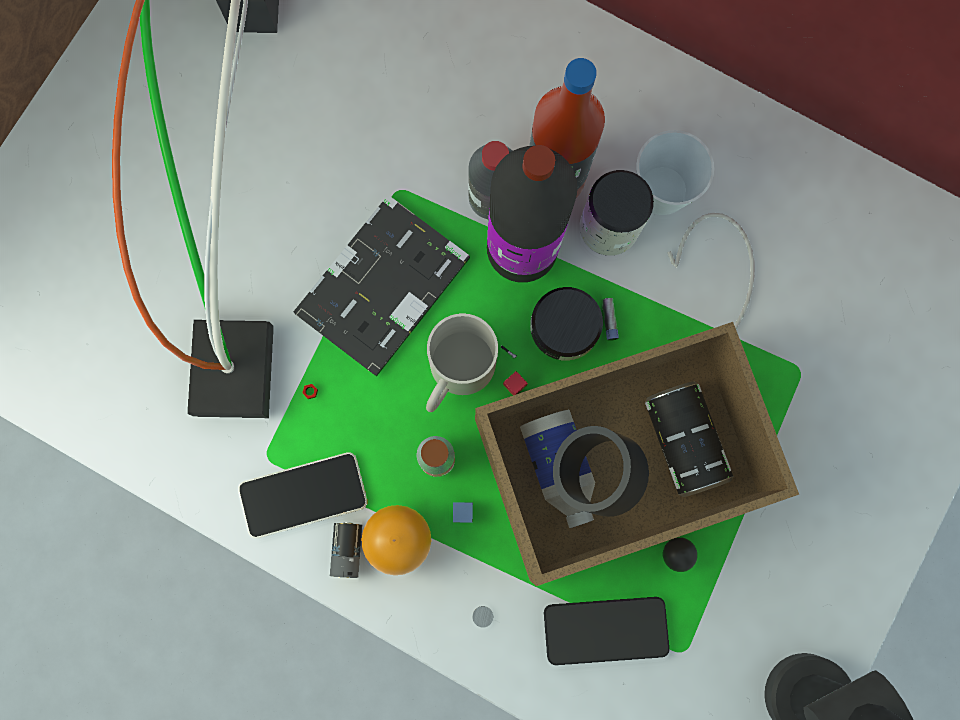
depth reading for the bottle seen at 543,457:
4 feet
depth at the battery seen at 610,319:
4 feet
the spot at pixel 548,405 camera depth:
4 feet
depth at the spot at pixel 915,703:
7 feet
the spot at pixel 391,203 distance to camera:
4 feet
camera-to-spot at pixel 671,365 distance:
4 feet
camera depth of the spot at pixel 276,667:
7 feet
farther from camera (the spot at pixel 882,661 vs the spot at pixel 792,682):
the spot at pixel 882,661
